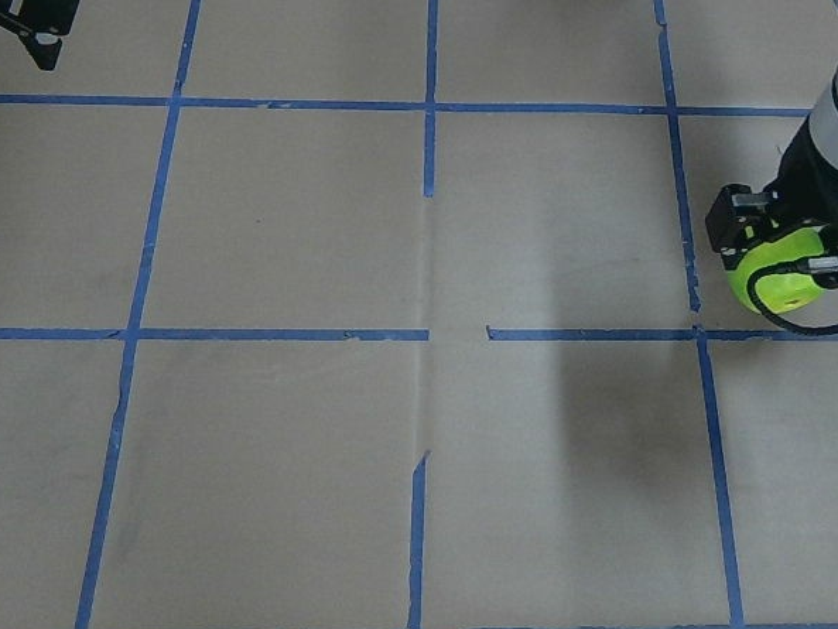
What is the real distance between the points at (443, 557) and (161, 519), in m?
0.22
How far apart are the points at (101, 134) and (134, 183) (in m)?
0.07
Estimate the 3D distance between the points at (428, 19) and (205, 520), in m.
0.53
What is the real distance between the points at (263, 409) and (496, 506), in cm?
20.8
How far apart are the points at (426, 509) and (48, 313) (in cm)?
36.6
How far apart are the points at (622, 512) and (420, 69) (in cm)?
46.6
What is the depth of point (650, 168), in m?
0.95
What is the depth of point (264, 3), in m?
1.03
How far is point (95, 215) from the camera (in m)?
0.90
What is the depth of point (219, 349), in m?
0.84
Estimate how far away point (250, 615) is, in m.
0.74
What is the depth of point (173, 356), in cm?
83.4
